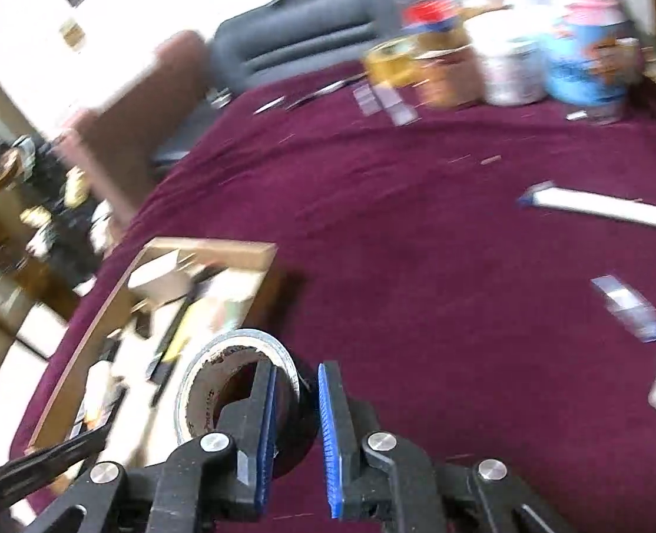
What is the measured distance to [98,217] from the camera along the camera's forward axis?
149.3 cm

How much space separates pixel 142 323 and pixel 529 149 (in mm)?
451

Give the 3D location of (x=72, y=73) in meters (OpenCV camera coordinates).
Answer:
(-1.800, -1.434, 1.861)

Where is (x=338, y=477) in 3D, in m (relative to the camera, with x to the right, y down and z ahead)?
(0.003, 0.045, 0.068)

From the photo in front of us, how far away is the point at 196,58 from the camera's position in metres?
1.530

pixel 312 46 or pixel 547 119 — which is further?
pixel 312 46

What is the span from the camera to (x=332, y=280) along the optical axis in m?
0.316

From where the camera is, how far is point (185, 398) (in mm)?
127

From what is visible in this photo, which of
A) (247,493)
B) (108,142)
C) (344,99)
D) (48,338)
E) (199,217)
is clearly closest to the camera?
(247,493)

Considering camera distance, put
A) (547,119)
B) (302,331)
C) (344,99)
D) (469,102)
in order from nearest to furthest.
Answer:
(302,331) → (547,119) → (469,102) → (344,99)

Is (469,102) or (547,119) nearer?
(547,119)

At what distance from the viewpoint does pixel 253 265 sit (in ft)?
1.104

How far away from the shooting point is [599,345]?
193 millimetres

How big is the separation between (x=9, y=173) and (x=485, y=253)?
1.130m

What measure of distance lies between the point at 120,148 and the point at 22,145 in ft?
2.268

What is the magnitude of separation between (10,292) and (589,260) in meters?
3.319

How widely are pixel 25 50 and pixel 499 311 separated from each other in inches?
130.68

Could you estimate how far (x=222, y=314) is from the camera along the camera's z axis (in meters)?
0.319

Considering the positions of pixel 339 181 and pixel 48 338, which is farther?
pixel 48 338

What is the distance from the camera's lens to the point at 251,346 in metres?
0.136

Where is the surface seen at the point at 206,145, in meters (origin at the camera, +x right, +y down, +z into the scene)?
(-0.215, -0.221, 0.607)

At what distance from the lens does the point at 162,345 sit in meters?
0.318
